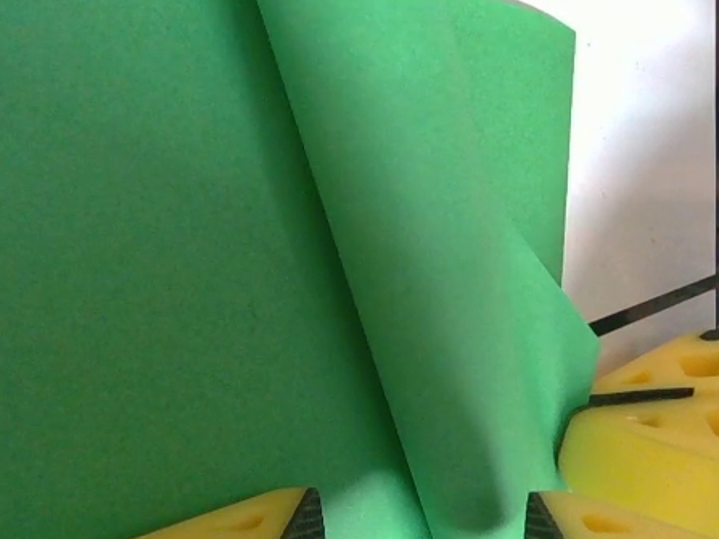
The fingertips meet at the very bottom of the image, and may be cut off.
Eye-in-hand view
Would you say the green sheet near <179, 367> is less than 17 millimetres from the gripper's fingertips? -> No.
